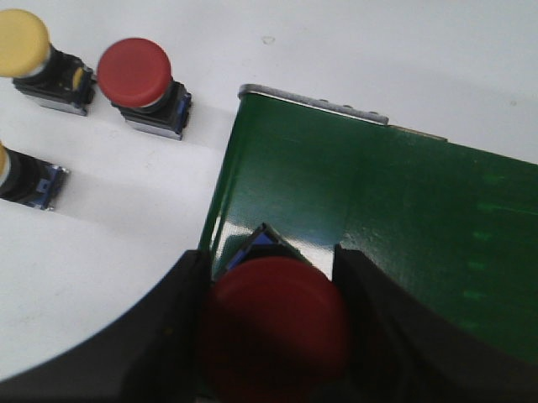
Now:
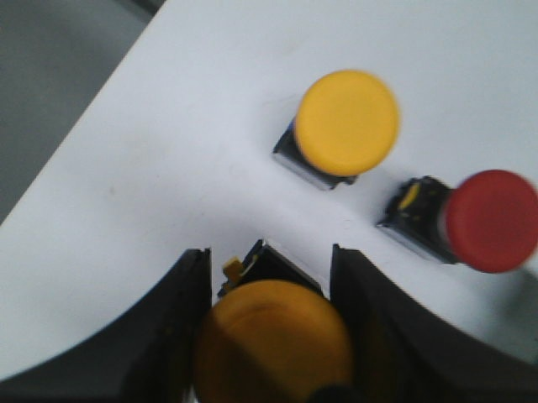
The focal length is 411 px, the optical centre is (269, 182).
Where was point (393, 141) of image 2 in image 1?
[45, 41]
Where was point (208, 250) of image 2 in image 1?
on the gripper
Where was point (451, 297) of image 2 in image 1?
[209, 163]
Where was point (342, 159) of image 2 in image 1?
[11, 63]
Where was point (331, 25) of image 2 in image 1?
out of view
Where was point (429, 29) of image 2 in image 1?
out of view
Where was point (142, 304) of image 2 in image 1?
on the gripper
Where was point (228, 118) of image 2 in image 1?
[2, 87]
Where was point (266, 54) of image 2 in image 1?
hidden
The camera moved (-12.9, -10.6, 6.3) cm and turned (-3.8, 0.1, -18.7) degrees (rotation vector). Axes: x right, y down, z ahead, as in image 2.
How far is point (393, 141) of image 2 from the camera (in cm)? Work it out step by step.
Match in image 1: (45, 41)
Lens distortion: small
With the camera's turn undone = (45, 41) rotated by (3.8, -0.1, 18.7) degrees = (100, -57)
Disparity in x = 100 - 393 = -293 px
Pixels from centre = 100 - 269 = -169 px
Depth = (focal length × move right - pixels from centre × move ahead) / disparity = (411 × (-12.9) - (-169) × 6.3) / (-293) = (-5301.9 - (-1064.7)) / (-293) = -4237.2 / (-293) = 14.5 cm
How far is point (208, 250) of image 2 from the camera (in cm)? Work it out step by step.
Match in image 1: it moves with the camera, so can't triangulate
Estimated depth ≈ 12.5 cm
